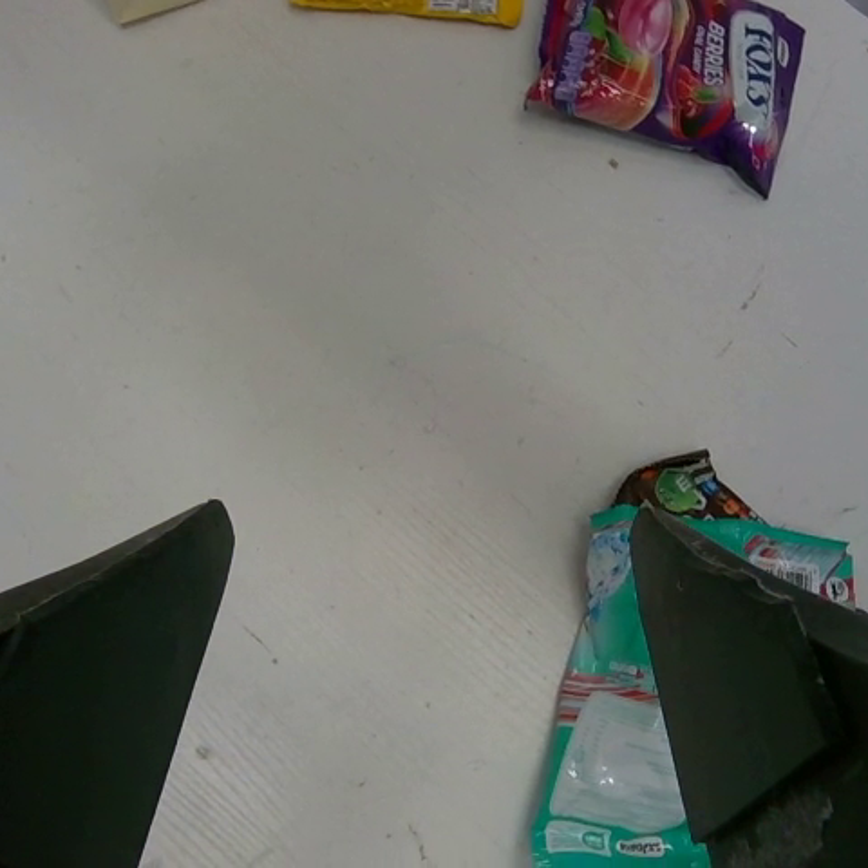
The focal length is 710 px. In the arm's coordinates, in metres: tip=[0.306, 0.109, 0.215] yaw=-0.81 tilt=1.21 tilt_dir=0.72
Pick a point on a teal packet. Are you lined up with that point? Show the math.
Teal packet: pixel (610, 809)
Spot straight below the gripper: (397, 608)
Error right in the picture ≈ 0.093 m
Error up in the picture ≈ -0.084 m
Picture right, in the arm's axes = (cos(yaw), sin(yaw)) = (cos(-0.81), sin(-0.81)) = (0.689, -0.724)
Picture up, in the arm's axes = (-sin(yaw), cos(yaw)) = (0.724, 0.689)
Move = error right × picture right + error up × picture up = 0.093 × (0.689, -0.724) + (-0.084) × (0.724, 0.689) = (0.003, -0.125) m
New position = tip + move = (0.306, 0.109) + (0.003, -0.125) = (0.309, -0.016) m
Distance to move = √(0.003² + (-0.125)²) = 0.125 m
Lined up (within 0.02 m)? 0.125 ≥ 0.02, so no
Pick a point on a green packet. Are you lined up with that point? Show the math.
Green packet: pixel (811, 561)
Spot straight below the gripper: (397, 608)
Error right in the picture ≈ 0.190 m
Error up in the picture ≈ 0.022 m
Picture right, in the arm's axes = (cos(yaw), sin(yaw)) = (cos(-0.81), sin(-0.81)) = (0.689, -0.724)
Picture up, in the arm's axes = (-sin(yaw), cos(yaw)) = (0.724, 0.689)
Move = error right × picture right + error up × picture up = 0.190 × (0.689, -0.724) + 0.022 × (0.724, 0.689) = (0.147, -0.122) m
New position = tip + move = (0.306, 0.109) + (0.147, -0.122) = (0.453, -0.013) m
Distance to move = √(0.147² + (-0.122)²) = 0.191 m
Lined up (within 0.02 m)? 0.191 ≥ 0.02, so no
